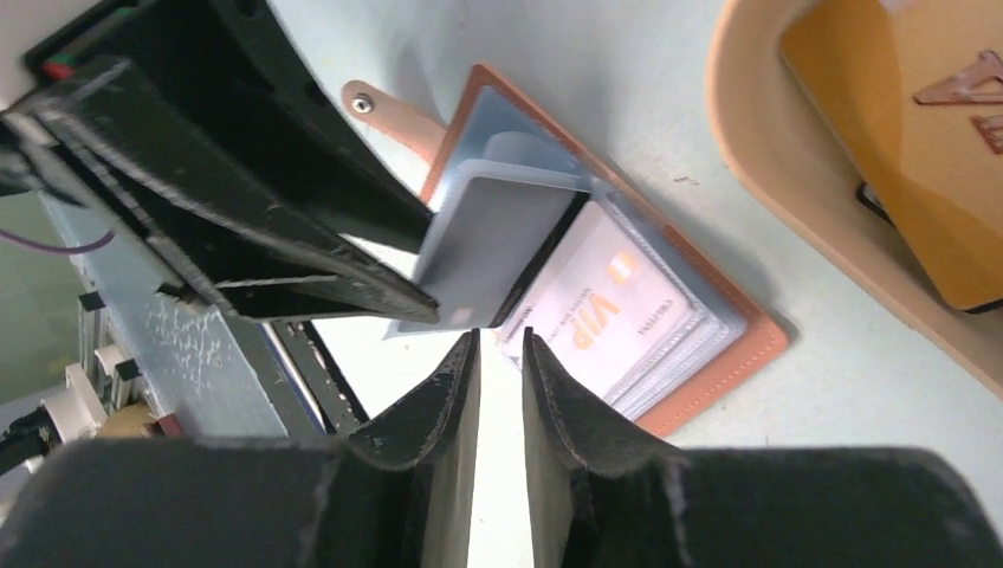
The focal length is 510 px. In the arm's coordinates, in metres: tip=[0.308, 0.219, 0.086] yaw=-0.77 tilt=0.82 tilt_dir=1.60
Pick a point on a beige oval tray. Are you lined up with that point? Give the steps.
Beige oval tray: at (782, 153)
Going straight down, the gripper lands at: (596, 286)
Offset right in the picture ≈ 0.055 m
Offset up in the picture ≈ 0.053 m
Picture right, in the arm's axes = (cos(yaw), sin(yaw)) = (cos(-0.77), sin(-0.77)) = (0.718, -0.696)
Picture up, in the arm's axes = (-sin(yaw), cos(yaw)) = (0.696, 0.718)
Move = offset right * picture right + offset up * picture up = 0.055 * (0.718, -0.696) + 0.053 * (0.696, 0.718) = (0.076, 0.000) m
New position = tip + move = (0.308, 0.219) + (0.076, 0.000) = (0.384, 0.219) m
Length of the move = sqrt(0.076^2 + 0.000^2) = 0.076 m
Lined up (within 0.02 m)? 0.076 >= 0.02, so no
